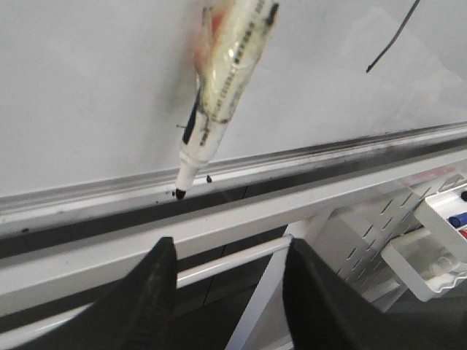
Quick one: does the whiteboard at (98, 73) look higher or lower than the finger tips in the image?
higher

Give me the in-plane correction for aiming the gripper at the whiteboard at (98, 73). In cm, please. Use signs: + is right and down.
(-4.5, -5.6)

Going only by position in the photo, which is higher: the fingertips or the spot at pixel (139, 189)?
the spot at pixel (139, 189)

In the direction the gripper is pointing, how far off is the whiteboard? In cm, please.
2.8

